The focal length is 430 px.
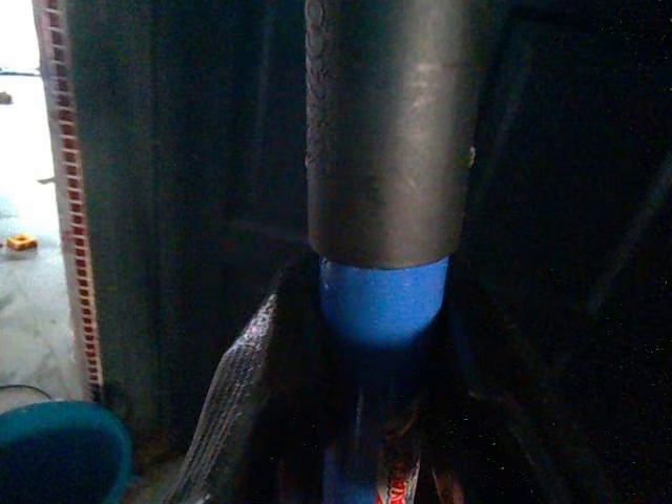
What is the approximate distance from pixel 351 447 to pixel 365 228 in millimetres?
42

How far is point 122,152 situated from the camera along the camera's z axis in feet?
2.079

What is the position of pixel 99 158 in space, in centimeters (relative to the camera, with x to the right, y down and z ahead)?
(-34.6, -13.0, 62.3)

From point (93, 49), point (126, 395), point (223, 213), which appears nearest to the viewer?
point (93, 49)

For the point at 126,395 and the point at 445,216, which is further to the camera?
the point at 126,395

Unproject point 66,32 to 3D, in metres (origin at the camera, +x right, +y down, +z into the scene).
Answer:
(-0.330, -0.263, 0.525)

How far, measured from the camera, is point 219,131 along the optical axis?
610mm

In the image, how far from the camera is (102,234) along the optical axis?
676mm

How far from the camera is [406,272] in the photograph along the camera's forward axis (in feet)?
0.204

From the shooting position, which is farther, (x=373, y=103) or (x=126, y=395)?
(x=126, y=395)

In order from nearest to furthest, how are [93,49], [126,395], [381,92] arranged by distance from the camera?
[381,92], [93,49], [126,395]

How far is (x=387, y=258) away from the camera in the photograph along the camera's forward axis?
0.200ft

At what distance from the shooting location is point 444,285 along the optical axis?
0.230ft

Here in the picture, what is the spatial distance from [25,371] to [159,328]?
549mm

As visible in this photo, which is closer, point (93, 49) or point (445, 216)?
point (445, 216)

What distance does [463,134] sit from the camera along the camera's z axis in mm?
61

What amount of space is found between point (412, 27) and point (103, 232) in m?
0.728

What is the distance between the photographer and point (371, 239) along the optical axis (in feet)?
0.198

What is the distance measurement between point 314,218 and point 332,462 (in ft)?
0.151

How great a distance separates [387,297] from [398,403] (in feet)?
0.069

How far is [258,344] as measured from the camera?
0.065 meters

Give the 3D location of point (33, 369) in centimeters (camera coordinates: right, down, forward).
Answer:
(-76.9, 30.8, 108.7)
